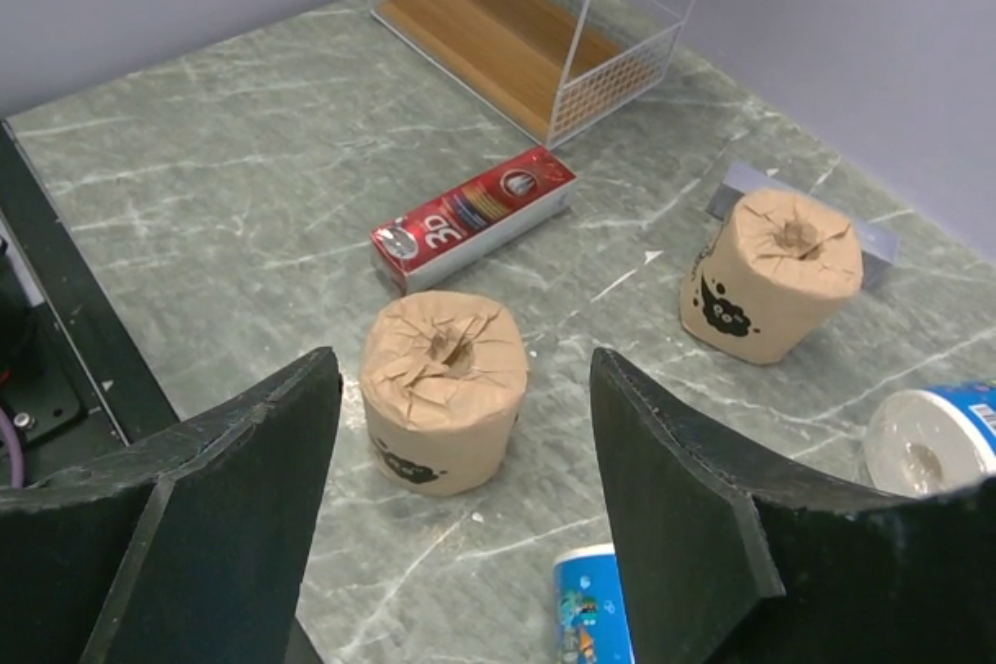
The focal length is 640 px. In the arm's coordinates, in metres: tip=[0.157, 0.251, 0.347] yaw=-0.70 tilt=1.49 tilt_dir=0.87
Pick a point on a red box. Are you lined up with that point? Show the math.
Red box: pixel (514, 197)
Where the gripper would land if lowered vertically: (443, 605)
Offset right in the image ≈ 0.047 m
Offset up in the image ≈ 0.330 m
Image right, in the arm's axes = (cos(yaw), sin(yaw)) = (cos(-0.70), sin(-0.70)) = (0.765, -0.644)
Image up, in the arm's axes = (-sin(yaw), cos(yaw)) = (0.644, 0.765)
Move = offset right · image right + offset up · image up = 0.047 · (0.765, -0.644) + 0.330 · (0.644, 0.765) = (0.248, 0.222) m
Target = tip + move = (0.157, 0.251) + (0.248, 0.222) = (0.405, 0.473) m
Distance to move = √(0.248² + 0.222²) = 0.333 m
Lined up (within 0.02 m)? 0.333 ≥ 0.02, so no
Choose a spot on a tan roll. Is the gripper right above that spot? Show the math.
Tan roll: pixel (779, 267)
Where the gripper would land if lowered vertically: (443, 605)
Offset right in the image ≈ 0.236 m
Offset up in the image ≈ 0.215 m
Image right, in the arm's axes = (cos(yaw), sin(yaw)) = (cos(-0.70), sin(-0.70)) = (0.765, -0.644)
Image up, in the arm's axes = (-sin(yaw), cos(yaw)) = (0.644, 0.765)
Move = offset right · image right + offset up · image up = 0.236 · (0.765, -0.644) + 0.215 · (0.644, 0.765) = (0.319, 0.012) m
Target = tip + move = (0.157, 0.251) + (0.319, 0.012) = (0.476, 0.263) m
Distance to move = √(0.319² + 0.012²) = 0.319 m
Lined up (within 0.02 m)? 0.319 ≥ 0.02, so no
